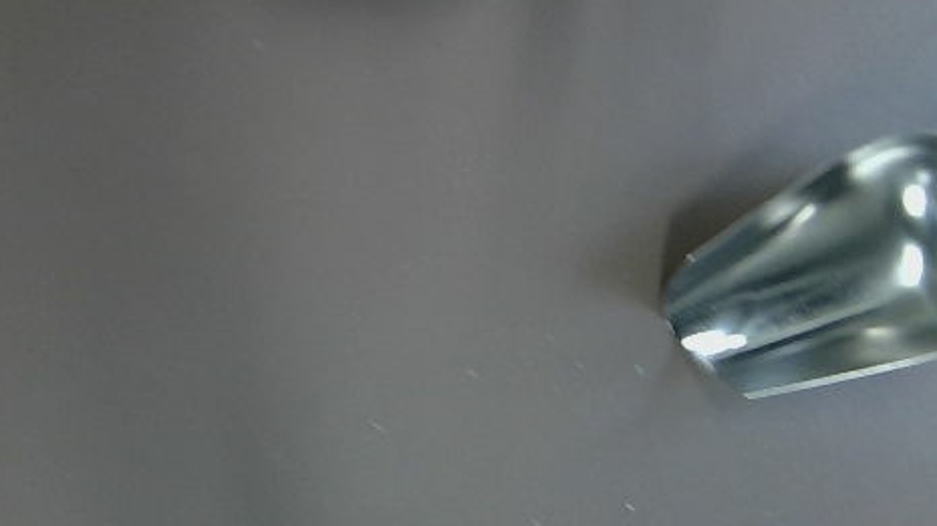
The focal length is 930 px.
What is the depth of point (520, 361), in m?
0.411
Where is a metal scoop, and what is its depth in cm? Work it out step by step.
Location: (889, 256)
Edges: (822, 171), (928, 359)
Apparent size = sqrt((928 - 822)^2 + (359 - 171)^2) = 216 px
True size: about 9.6 cm
Depth = focal length * true size / apparent size = 930 * 9.6 / 216 = 41.3 cm
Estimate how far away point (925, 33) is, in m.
0.425
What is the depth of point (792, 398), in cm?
42.5
